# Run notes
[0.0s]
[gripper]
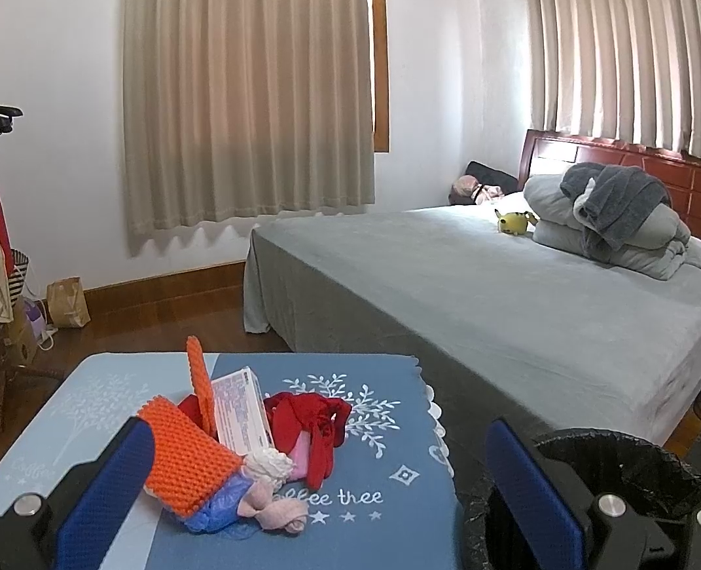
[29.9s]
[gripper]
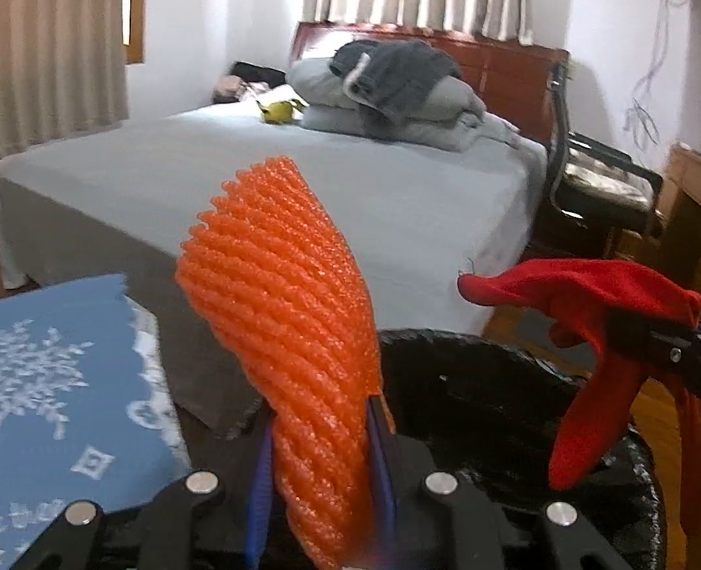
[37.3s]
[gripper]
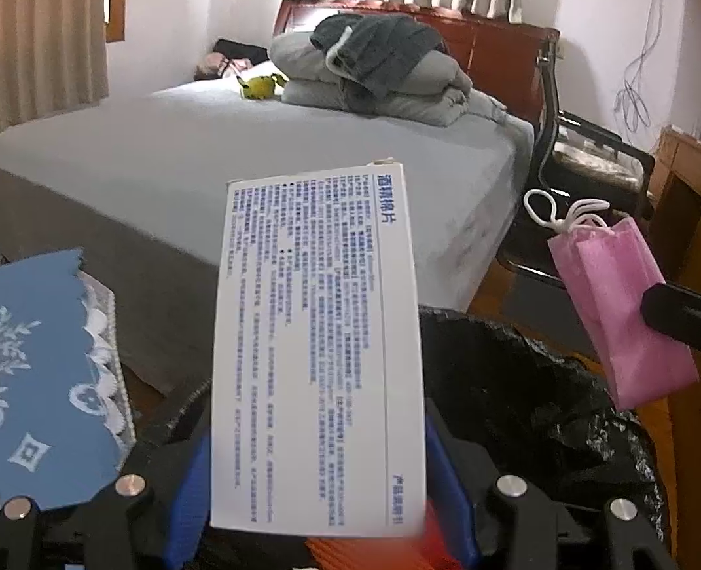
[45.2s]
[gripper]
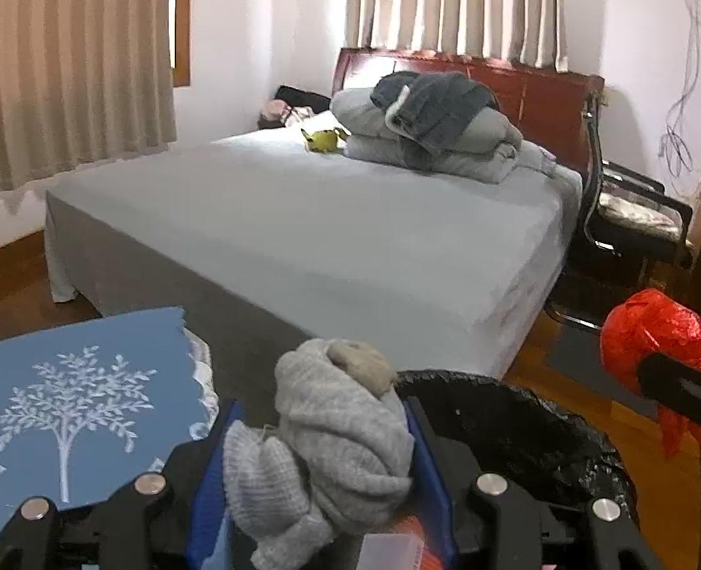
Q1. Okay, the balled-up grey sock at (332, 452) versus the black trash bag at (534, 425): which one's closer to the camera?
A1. the balled-up grey sock

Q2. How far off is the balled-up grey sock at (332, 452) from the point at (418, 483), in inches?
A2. around 0.9 in

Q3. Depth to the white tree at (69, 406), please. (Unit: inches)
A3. around 12.8 in

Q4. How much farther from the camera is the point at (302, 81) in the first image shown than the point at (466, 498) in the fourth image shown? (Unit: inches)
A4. 81.7 in

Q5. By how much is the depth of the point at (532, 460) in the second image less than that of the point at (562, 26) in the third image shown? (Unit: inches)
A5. 52.9 in

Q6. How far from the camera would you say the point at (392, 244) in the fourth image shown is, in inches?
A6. around 32.2 in

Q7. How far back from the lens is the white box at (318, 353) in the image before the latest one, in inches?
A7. around 3.7 in

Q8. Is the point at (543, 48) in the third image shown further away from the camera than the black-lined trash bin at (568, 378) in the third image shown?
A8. yes

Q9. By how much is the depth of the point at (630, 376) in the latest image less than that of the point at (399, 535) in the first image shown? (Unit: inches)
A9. 8.0 in

